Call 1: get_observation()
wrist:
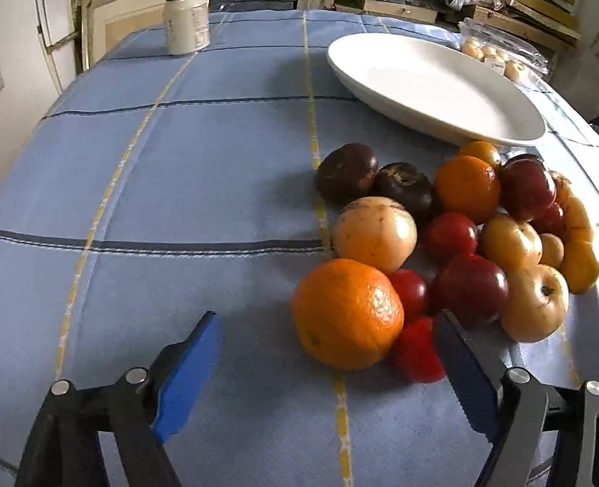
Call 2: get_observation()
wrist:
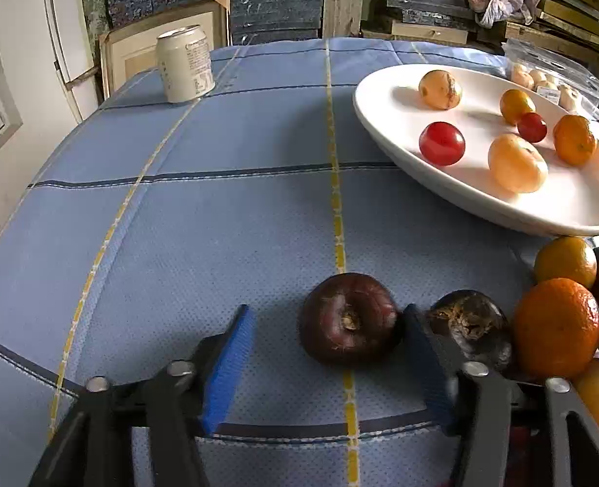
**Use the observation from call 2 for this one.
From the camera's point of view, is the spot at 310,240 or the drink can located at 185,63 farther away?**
The drink can located at 185,63.

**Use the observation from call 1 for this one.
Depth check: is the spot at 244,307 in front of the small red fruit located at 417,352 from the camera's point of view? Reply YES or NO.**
NO.

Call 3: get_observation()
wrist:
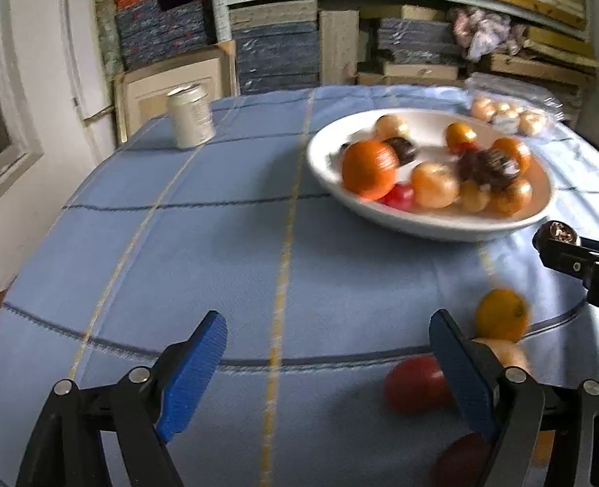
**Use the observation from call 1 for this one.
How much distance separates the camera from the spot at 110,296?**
149 mm.

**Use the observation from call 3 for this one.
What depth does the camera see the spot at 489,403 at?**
59 mm.

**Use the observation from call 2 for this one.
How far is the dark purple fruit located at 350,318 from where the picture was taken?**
116 mm.

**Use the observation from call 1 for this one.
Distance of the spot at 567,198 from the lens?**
166 mm.

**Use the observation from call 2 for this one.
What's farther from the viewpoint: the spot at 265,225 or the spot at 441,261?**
The spot at 265,225.

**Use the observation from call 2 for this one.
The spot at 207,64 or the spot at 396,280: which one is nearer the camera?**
The spot at 396,280.

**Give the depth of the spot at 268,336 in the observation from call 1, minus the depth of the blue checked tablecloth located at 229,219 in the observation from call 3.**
-134 mm.

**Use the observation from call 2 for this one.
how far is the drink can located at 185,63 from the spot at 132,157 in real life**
129 mm.

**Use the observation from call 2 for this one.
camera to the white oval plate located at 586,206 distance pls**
152 mm.

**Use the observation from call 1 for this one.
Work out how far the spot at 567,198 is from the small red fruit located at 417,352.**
191 mm.

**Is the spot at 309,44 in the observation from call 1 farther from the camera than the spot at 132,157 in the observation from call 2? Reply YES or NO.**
YES.

